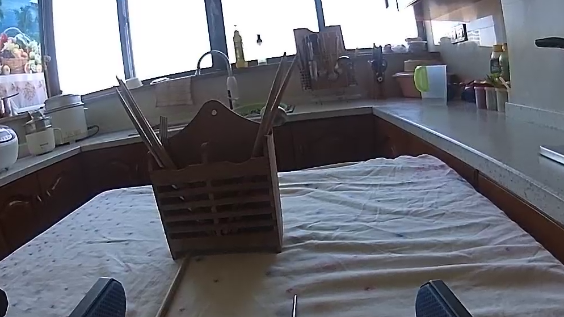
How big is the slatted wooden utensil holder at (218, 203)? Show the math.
Real size: about 19.0 cm
Edge pixels: (205, 103), (222, 253)
Size in the image = sqrt((222 - 205)^2 + (253 - 103)^2) = 151 px
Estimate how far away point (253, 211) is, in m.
0.40
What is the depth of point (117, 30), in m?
2.12
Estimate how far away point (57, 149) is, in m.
1.57
